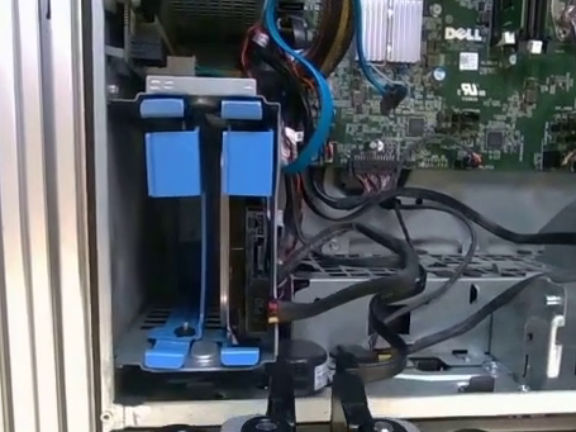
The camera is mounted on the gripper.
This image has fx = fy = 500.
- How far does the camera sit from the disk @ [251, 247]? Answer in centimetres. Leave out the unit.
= 21.5
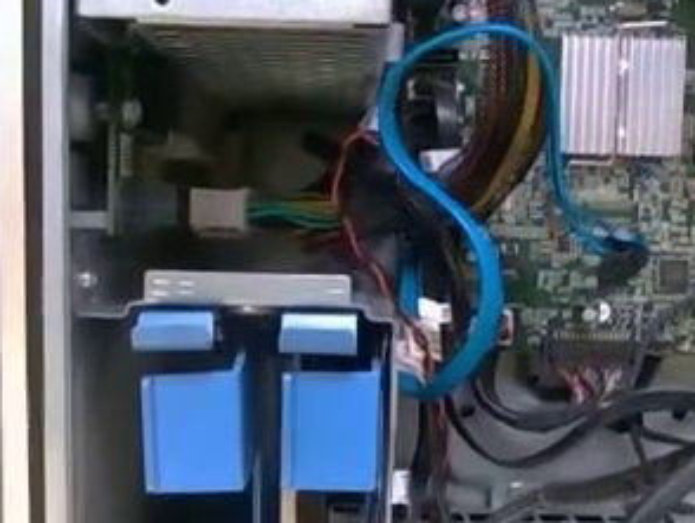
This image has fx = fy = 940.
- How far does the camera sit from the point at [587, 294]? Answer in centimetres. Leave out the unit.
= 33.6
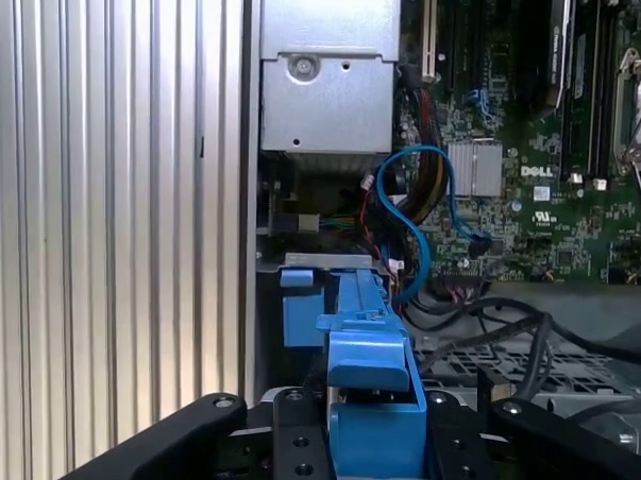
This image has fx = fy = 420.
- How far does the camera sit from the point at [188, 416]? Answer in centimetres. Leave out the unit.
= 10.0
